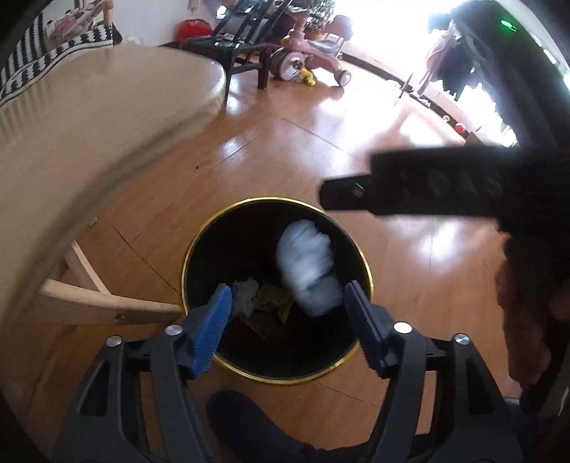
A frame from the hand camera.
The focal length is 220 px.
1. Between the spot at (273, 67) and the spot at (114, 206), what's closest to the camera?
the spot at (114, 206)
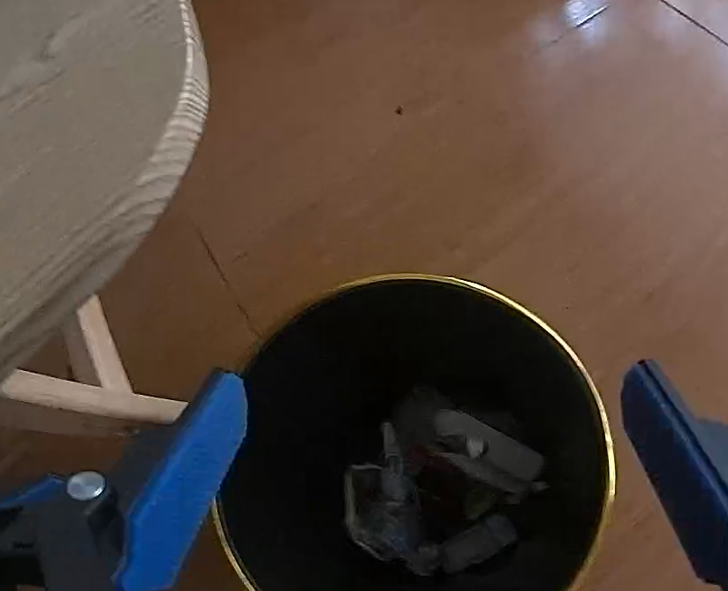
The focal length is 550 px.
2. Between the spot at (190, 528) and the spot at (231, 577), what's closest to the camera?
the spot at (190, 528)
